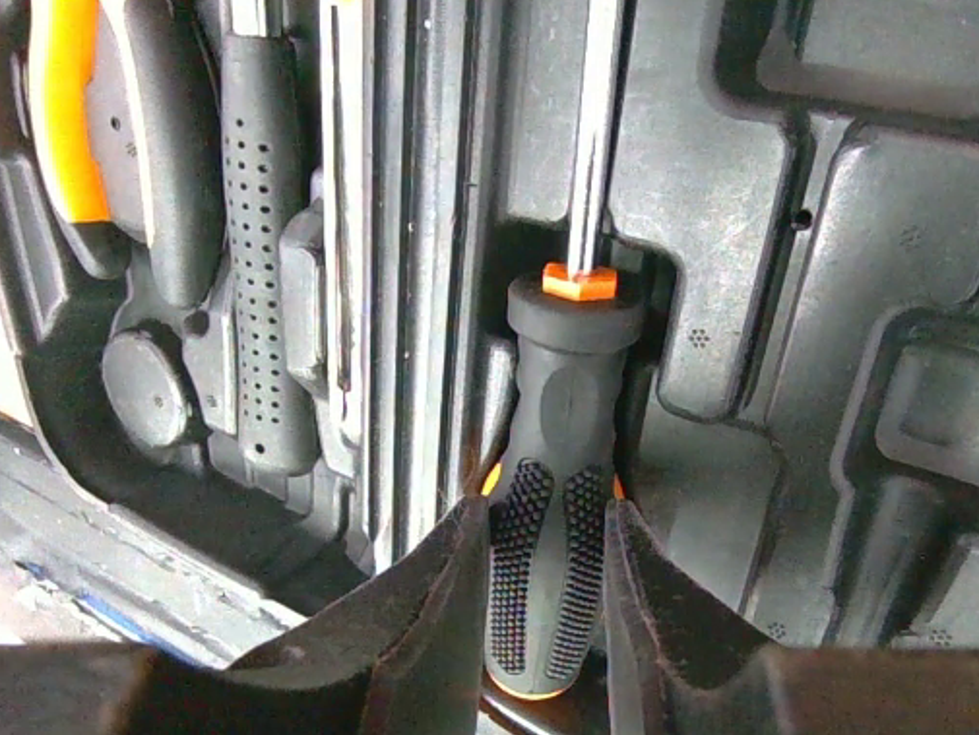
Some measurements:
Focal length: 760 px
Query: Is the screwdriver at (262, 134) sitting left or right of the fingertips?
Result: left
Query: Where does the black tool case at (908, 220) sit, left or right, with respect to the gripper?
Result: right
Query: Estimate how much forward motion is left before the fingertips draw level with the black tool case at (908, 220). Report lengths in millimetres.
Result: 9mm
